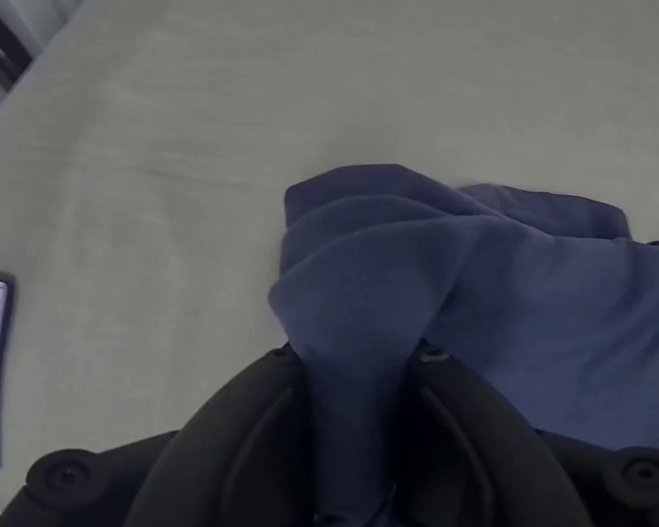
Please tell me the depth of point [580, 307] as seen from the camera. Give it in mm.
156 mm
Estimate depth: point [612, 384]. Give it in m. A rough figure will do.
0.16 m
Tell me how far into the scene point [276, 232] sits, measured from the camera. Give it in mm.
223 mm
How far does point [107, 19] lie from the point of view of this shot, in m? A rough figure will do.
0.34 m
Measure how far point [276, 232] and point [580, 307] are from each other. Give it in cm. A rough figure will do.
18 cm
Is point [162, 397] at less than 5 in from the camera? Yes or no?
no
